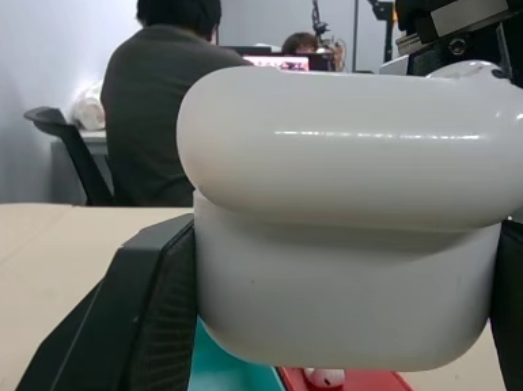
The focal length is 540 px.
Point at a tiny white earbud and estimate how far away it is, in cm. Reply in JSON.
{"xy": [325, 379], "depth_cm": 28.8}
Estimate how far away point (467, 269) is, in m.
0.084
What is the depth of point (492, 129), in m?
0.075
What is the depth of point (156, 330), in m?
0.070
